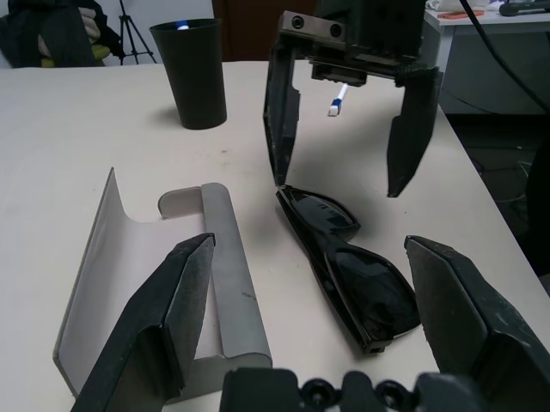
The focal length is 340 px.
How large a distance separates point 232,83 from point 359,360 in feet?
1.709

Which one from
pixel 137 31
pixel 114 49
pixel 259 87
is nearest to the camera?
pixel 259 87

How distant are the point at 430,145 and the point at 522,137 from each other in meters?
1.926

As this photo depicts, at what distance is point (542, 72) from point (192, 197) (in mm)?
2189

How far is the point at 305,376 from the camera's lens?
164mm

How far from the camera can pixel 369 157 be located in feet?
1.091

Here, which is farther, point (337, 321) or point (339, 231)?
point (339, 231)

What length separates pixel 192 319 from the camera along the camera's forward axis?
0.095 metres

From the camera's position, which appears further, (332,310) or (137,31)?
(137,31)

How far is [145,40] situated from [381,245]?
244.9 centimetres

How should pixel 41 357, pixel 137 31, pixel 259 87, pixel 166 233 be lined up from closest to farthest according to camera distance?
pixel 41 357, pixel 166 233, pixel 259 87, pixel 137 31

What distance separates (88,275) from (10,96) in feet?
2.143

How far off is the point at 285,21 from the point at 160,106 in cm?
39.3

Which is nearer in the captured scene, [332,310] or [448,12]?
[332,310]

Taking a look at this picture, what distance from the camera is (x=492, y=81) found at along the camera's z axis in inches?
70.86

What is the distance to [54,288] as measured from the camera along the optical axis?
0.224 meters

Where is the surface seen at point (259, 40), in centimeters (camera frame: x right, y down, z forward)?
(-4.9, -56.9, 112.4)

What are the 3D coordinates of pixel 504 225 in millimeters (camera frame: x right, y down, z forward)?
(161, 11, 234)

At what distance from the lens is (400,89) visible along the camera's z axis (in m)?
0.486

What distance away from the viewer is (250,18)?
1.090 metres

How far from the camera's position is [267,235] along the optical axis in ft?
0.823

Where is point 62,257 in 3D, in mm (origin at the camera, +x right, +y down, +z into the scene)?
(-159, 35, 250)

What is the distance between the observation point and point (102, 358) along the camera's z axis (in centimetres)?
6.9
